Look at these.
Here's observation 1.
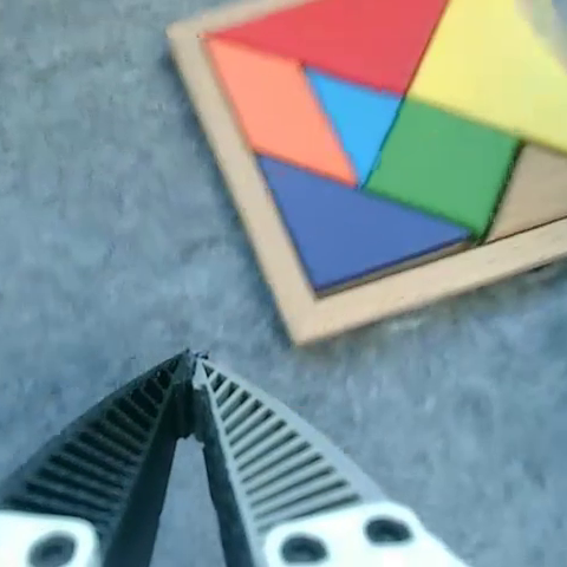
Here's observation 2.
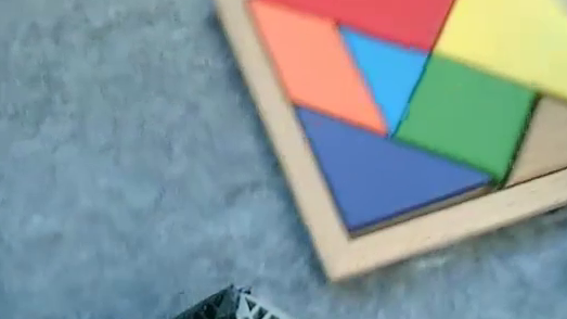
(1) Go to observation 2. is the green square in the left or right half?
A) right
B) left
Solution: A) right
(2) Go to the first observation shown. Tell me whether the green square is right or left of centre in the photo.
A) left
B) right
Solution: B) right
